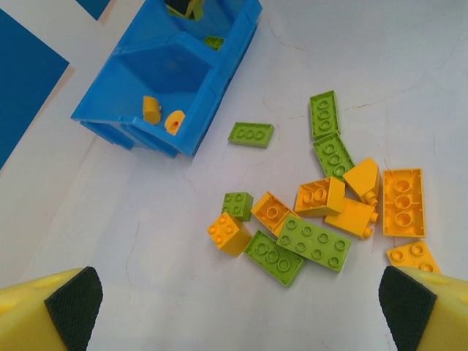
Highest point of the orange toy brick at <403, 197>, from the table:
2.0 cm
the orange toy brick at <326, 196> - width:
3.6 cm
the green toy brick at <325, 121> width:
3.1 cm
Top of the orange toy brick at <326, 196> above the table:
4.1 cm
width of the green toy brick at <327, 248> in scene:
3.2 cm
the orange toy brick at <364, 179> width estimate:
2.9 cm
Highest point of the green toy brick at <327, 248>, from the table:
3.9 cm
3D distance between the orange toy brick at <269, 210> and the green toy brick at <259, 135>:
12.0 cm
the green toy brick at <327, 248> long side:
6.2 cm
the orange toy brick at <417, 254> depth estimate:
23.6 cm
